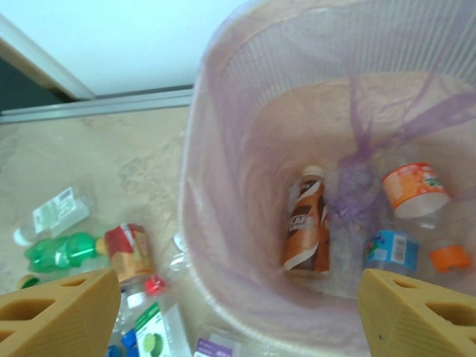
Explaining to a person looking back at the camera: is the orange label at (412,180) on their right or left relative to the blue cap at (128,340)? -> left
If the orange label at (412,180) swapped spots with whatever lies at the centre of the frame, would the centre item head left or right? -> right
